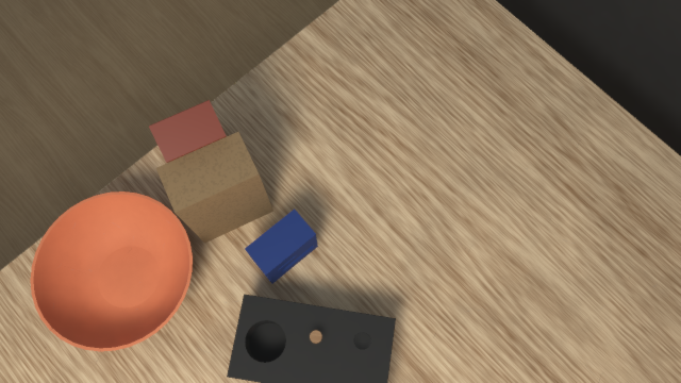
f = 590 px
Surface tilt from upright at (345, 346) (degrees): 90
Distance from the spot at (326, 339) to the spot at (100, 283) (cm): 25.4
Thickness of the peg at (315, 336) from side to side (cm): 1.2
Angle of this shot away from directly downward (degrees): 18
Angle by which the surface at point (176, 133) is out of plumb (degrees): 66
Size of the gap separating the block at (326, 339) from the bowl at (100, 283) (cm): 5.4
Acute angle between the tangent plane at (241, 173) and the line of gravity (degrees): 90
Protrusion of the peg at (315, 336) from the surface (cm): 0.8
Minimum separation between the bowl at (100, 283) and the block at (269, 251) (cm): 5.3
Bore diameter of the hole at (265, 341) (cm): 4.0
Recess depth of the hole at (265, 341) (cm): 3.0
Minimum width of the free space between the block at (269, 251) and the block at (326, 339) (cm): 2.0
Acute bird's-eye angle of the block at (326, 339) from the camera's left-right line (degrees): 9
